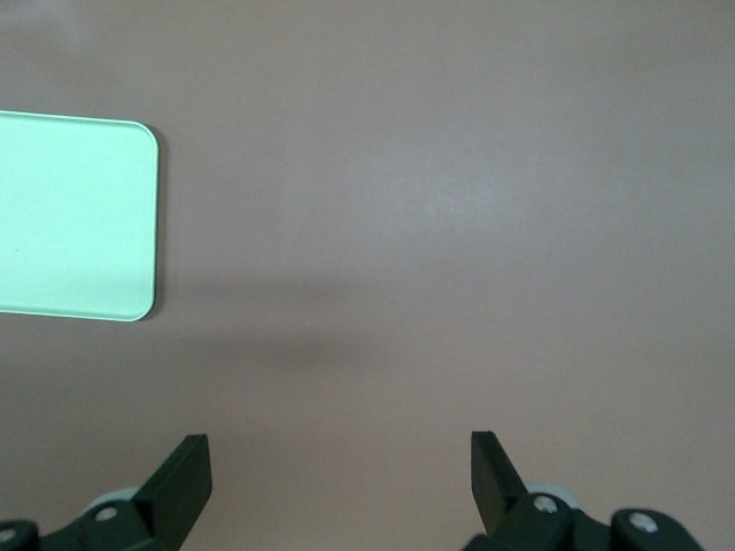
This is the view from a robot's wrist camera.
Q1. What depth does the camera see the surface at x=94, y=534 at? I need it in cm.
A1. 9.6cm or so.

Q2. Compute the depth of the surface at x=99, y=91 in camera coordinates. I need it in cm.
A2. Its depth is about 57.9cm.

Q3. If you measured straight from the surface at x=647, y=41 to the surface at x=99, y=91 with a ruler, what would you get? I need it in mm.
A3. 716mm

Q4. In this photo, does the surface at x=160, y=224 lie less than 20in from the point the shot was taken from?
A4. No.

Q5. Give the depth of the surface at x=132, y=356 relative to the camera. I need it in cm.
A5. I'd say 61.8cm.

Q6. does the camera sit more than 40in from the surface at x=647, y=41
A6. No.

